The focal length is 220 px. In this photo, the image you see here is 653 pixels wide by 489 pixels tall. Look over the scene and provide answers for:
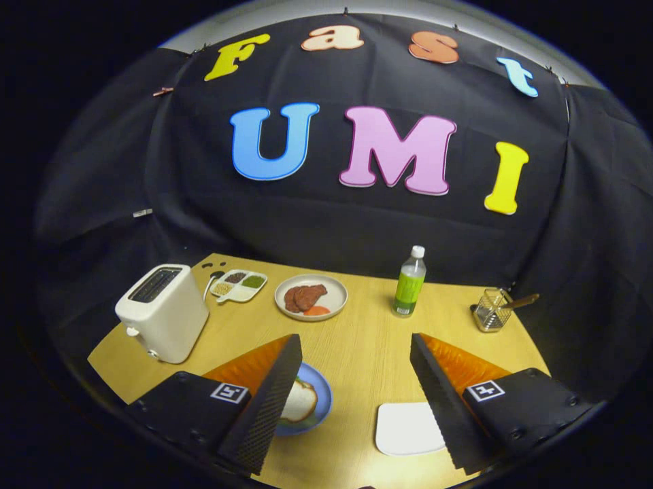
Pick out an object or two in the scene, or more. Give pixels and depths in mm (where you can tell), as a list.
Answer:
- white tray [407, 428]
- desk [360, 339]: 452 mm
- bread [300, 401]: 273 mm

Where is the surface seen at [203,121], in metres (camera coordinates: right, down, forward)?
(-0.518, -0.564, 0.657)

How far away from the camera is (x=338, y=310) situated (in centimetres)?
52.8

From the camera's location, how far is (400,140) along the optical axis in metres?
0.581

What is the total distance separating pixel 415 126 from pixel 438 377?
2.336 ft

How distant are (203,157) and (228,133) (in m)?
0.159

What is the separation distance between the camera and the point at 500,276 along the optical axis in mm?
690

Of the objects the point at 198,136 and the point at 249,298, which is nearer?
the point at 249,298

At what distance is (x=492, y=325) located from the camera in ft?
1.353

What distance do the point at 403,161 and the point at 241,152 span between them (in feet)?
1.787

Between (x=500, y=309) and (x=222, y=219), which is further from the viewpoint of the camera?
(x=222, y=219)

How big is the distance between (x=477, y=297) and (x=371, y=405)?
52.6cm

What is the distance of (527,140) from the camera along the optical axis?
1.522 ft

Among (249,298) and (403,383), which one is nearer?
(403,383)

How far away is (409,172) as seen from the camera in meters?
0.616

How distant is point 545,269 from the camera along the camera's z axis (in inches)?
21.96

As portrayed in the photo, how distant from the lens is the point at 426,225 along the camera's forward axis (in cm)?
67.2

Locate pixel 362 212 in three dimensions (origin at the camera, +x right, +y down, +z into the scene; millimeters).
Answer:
(112, -119, 698)
